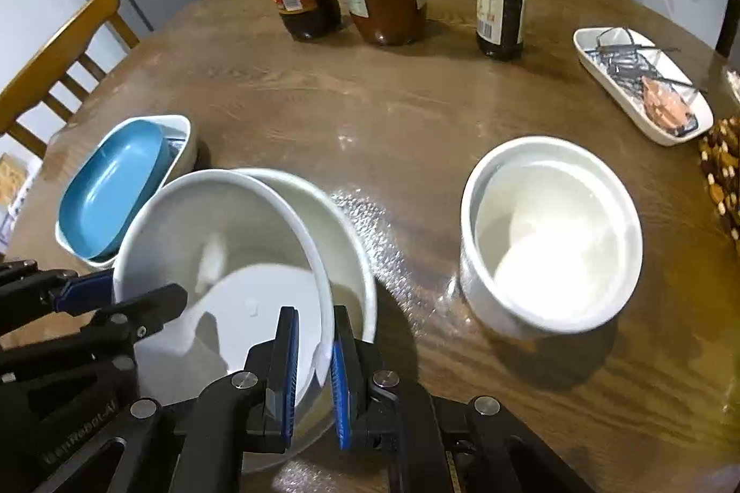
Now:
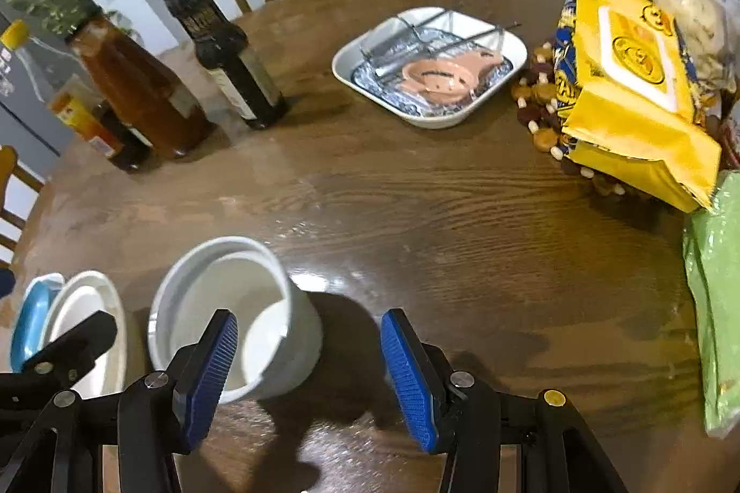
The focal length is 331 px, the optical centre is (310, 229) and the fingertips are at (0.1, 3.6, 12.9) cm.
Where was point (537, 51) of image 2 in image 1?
[720, 122]
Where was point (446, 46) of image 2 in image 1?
[654, 76]
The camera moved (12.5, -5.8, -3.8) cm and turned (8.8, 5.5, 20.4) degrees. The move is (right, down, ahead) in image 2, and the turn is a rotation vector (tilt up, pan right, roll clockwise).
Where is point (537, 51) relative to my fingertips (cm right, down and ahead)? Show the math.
In image 1: (720, 122)
Lens distortion: too large to triangulate
Estimated depth ≈ 18.6 cm
Right of the camera ≈ 17.8 cm
Down from the camera ≈ -14.0 cm
Offset = (right, down, depth) - fingertips = (17.8, -14.0, 18.6) - (0.1, 3.6, 12.9) = (17.7, -17.6, 5.7) cm
If I closed now, would that point be between the fingertips? no
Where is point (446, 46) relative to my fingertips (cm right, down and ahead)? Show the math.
In image 1: (654, 76)
Lens distortion: too large to triangulate
Estimated depth ≈ 23.0 cm
Right of the camera ≈ 11.5 cm
Down from the camera ≈ -15.4 cm
Offset = (right, down, depth) - fingertips = (11.5, -15.4, 23.0) - (0.1, 3.6, 12.9) = (11.4, -19.0, 10.1) cm
If I closed now, would that point be between the fingertips? no
